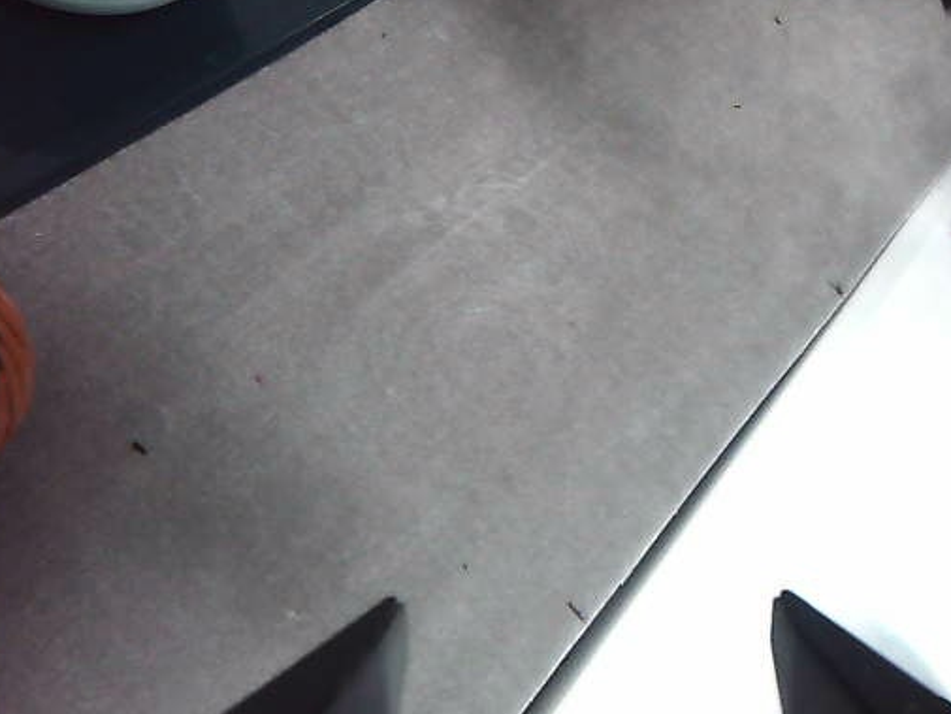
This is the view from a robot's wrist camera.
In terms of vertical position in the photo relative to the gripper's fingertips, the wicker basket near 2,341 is further up.
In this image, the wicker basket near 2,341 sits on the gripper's left.
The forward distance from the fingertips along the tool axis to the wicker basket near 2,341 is 10.1 cm.
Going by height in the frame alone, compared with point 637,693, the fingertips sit higher.
